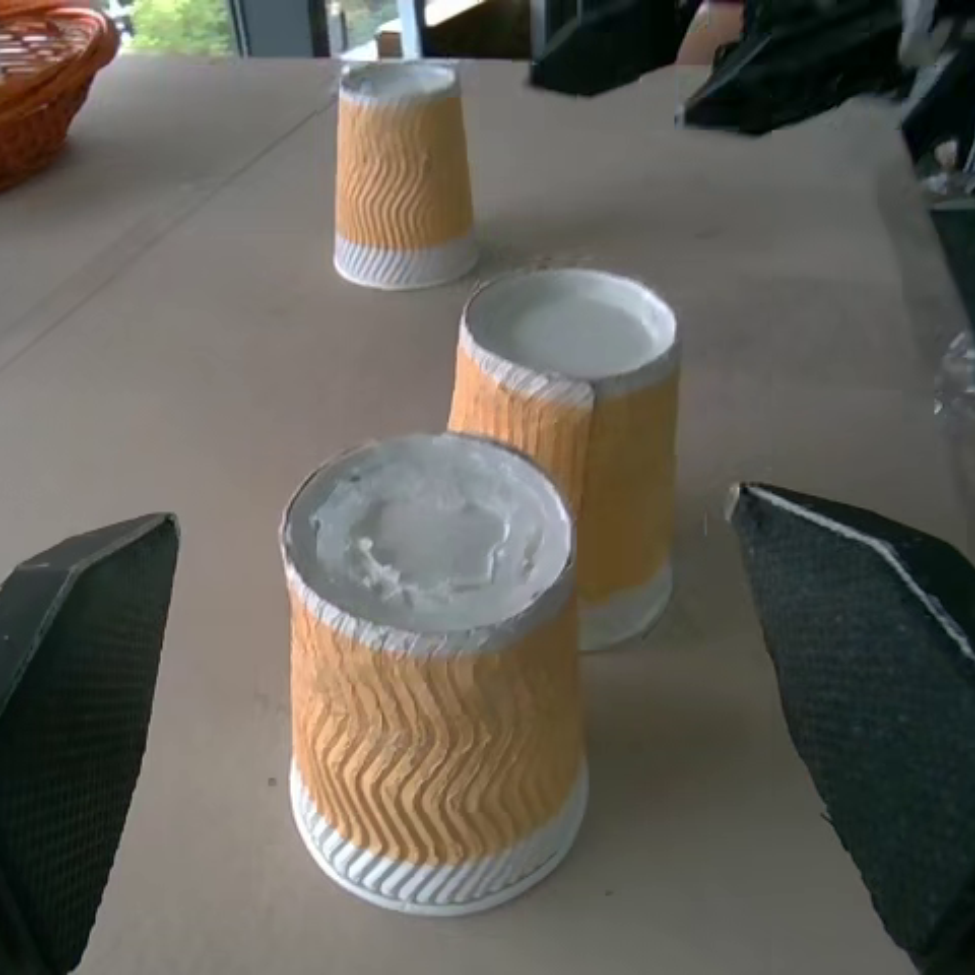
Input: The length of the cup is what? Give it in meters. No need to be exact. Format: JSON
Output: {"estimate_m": 0.10}
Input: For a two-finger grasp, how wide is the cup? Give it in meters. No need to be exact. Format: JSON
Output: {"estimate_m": 0.06}
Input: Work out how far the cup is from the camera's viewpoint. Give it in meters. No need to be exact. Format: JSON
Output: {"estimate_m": 0.14}
